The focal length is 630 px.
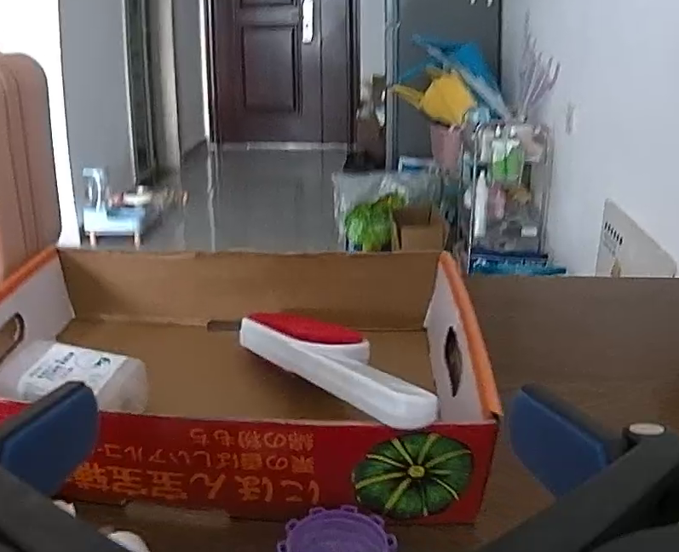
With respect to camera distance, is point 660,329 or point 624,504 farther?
point 660,329

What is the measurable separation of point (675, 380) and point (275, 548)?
332 mm

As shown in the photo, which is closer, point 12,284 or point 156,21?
point 12,284

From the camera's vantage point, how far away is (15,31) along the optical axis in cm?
251.2

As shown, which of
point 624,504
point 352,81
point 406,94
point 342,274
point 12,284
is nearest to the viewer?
point 624,504

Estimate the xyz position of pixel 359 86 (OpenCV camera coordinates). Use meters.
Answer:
(0.165, -1.449, 4.720)

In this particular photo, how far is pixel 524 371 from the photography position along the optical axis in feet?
1.544

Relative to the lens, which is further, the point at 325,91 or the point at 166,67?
the point at 325,91

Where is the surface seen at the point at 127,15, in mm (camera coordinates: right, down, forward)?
(-1225, -1505, 3315)

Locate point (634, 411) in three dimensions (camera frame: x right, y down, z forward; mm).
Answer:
(211, 98, 412)

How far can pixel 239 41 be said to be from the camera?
4633 millimetres

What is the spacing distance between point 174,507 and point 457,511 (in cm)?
15.4

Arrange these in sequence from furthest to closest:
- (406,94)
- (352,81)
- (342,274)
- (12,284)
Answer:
(352,81), (406,94), (342,274), (12,284)

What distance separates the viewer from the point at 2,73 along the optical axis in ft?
1.667

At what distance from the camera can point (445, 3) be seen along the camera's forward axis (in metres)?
2.838

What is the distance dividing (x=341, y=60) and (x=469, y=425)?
4681mm

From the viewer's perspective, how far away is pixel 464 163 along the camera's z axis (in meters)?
2.327

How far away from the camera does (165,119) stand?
4049mm

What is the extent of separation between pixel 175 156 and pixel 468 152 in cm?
252.6

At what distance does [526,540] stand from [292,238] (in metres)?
3.038

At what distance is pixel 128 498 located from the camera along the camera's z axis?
32.1 cm

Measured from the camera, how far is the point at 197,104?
183.29 inches

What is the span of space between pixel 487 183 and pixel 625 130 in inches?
26.98
